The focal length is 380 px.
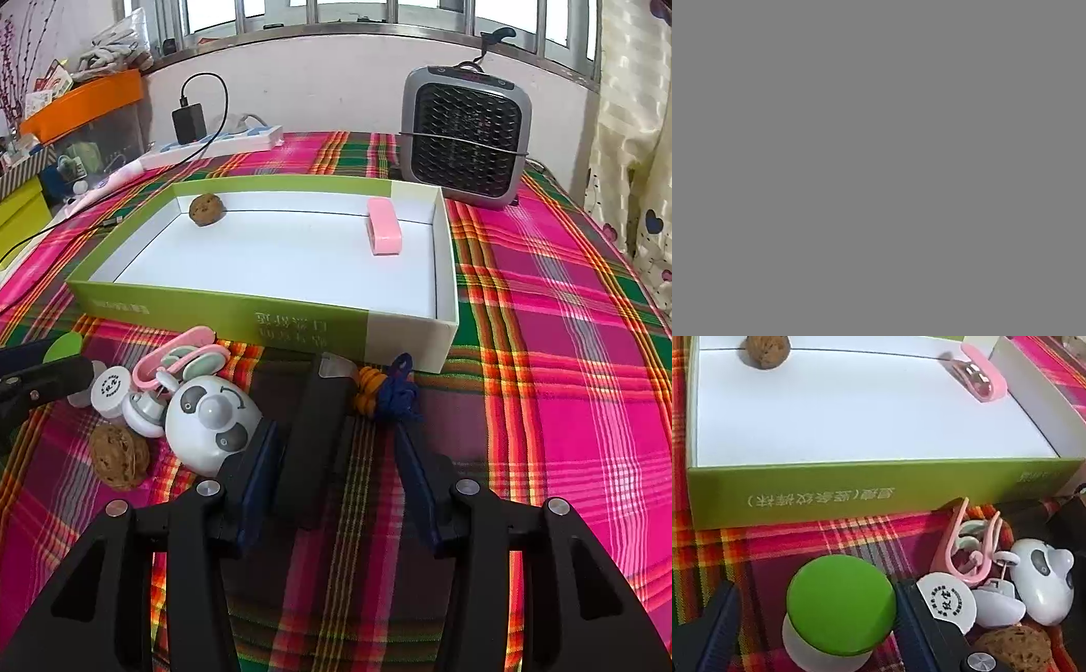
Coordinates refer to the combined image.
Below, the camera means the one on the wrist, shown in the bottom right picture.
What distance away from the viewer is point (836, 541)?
0.157 meters

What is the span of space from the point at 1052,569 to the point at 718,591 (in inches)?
5.28

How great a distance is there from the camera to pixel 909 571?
0.159 m

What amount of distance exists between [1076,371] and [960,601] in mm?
401

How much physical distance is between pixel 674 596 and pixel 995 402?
24.7cm

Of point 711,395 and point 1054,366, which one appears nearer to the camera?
point 711,395

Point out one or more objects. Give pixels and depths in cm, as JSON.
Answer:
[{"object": "green-capped mushroom toy", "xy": [840, 620], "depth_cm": 10.6}]

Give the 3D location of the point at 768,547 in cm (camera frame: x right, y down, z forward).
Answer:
(-4.3, 1.7, 14.5)

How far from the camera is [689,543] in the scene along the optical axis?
13.5cm

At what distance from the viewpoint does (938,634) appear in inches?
3.67

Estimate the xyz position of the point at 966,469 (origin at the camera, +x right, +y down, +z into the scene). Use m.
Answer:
(0.038, -0.015, 0.161)

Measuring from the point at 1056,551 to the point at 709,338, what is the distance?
23.3 cm

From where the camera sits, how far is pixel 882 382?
242 mm

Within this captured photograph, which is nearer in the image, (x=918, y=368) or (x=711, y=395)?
(x=711, y=395)

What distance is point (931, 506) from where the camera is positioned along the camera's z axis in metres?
0.177

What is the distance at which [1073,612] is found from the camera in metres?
0.171

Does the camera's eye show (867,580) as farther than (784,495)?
No

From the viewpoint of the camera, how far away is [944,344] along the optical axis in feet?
0.909
